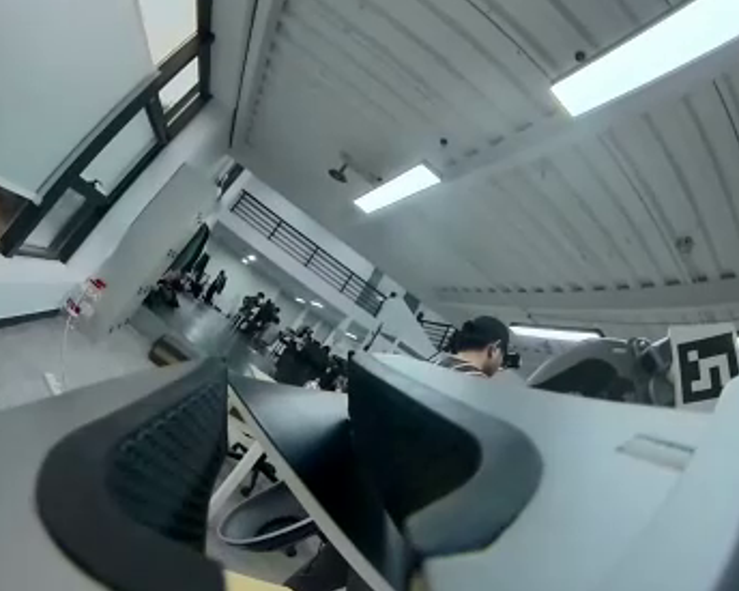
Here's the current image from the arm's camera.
> 1.1 meters — is point x=576, y=235 closer than that to the camera?
(A) No
(B) Yes
(A) No
> 6.3 meters — is point x=529, y=218 closer than that to the camera?
(A) Yes
(B) No
(A) Yes
> 1 meter — is point x=138, y=231 closer than that to the camera?
(A) Yes
(B) No
(B) No
> 1 meter — is point x=136, y=248 closer than that to the camera?
(A) No
(B) Yes
(A) No
